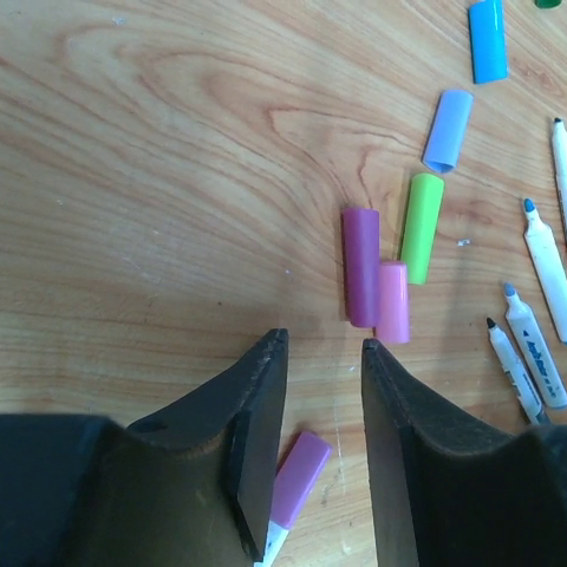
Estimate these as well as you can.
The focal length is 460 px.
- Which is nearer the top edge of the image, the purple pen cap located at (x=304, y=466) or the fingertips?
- The fingertips.
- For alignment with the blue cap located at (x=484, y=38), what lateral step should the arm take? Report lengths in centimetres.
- Right: 6.4 centimeters.
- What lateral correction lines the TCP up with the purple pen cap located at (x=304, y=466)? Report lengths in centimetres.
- Left: 0.5 centimeters.
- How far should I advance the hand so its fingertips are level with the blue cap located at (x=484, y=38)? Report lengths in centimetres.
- 11.7 centimeters.
